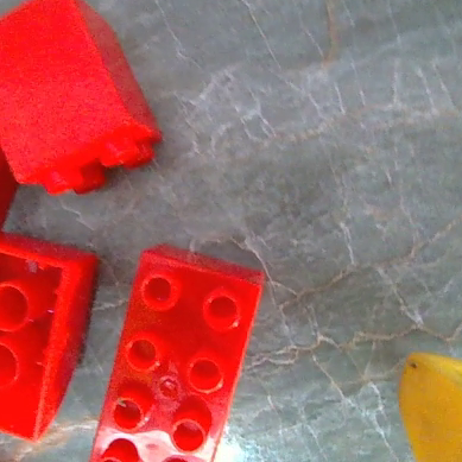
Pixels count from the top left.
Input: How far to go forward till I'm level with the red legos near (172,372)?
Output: Approximately 17 mm
